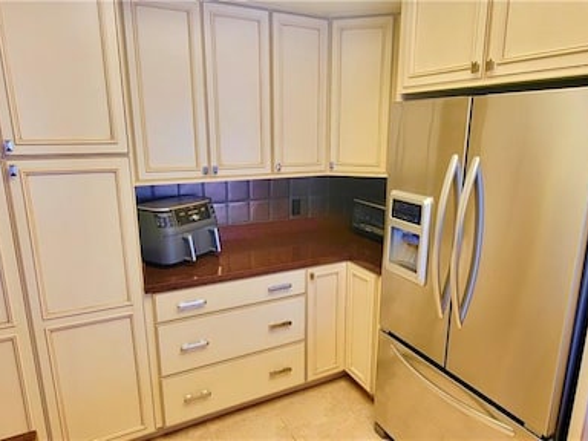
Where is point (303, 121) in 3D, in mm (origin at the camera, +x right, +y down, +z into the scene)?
(57, -515, 2192)

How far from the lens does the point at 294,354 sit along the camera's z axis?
2.24 metres

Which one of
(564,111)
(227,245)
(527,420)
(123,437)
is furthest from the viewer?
(227,245)

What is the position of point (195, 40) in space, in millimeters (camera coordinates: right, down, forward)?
(-431, -794, 1886)

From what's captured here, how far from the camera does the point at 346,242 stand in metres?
2.46

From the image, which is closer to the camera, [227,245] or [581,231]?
[581,231]

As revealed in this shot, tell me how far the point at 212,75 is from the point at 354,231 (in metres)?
1.26

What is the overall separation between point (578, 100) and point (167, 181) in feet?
5.24

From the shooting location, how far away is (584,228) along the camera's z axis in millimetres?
1112

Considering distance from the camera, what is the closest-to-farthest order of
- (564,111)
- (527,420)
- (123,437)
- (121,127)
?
(564,111), (527,420), (121,127), (123,437)

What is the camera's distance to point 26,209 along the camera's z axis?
1.56 m

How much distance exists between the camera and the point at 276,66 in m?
2.07

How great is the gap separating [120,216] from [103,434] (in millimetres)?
994

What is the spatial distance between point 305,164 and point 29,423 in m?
1.66

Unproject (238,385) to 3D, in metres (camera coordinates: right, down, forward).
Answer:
(-0.28, 0.83, 2.14)

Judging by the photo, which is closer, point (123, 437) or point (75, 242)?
point (75, 242)

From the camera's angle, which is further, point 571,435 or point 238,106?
point 238,106

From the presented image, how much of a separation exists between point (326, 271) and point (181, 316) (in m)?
0.74

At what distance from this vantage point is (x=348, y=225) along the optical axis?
280cm

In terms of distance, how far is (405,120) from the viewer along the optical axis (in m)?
1.62

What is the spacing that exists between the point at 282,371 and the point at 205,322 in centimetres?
54

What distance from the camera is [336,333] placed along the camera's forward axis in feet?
7.55

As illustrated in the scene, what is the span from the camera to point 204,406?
2.09 meters
